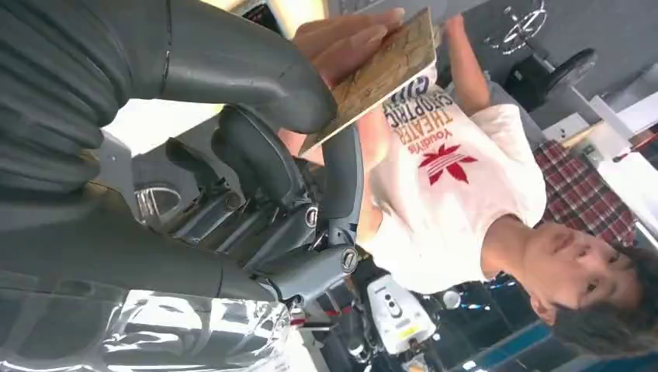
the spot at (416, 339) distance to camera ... 155.3cm
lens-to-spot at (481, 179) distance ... 71.8cm
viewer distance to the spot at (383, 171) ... 75.8cm
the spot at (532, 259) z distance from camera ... 58.3cm
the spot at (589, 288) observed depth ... 51.6cm
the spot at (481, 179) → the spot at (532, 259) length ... 20.0cm
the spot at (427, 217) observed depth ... 71.2cm
